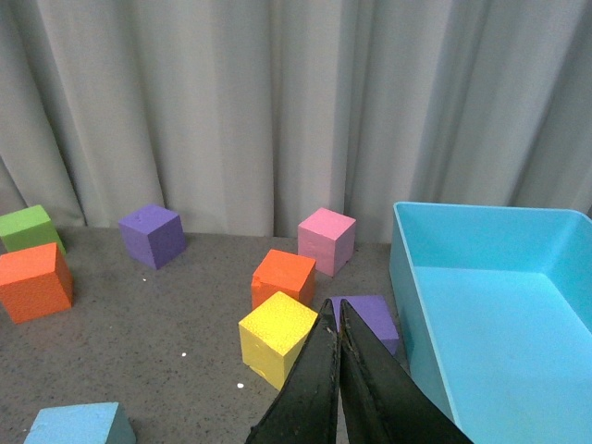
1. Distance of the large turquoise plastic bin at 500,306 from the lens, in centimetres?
approx. 46 cm
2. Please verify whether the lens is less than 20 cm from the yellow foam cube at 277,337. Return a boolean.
false
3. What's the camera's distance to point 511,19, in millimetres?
approx. 444 mm
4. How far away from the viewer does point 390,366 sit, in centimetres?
approx. 7 cm
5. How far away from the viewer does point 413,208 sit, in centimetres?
approx. 48 cm
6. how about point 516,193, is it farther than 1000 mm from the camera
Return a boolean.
false
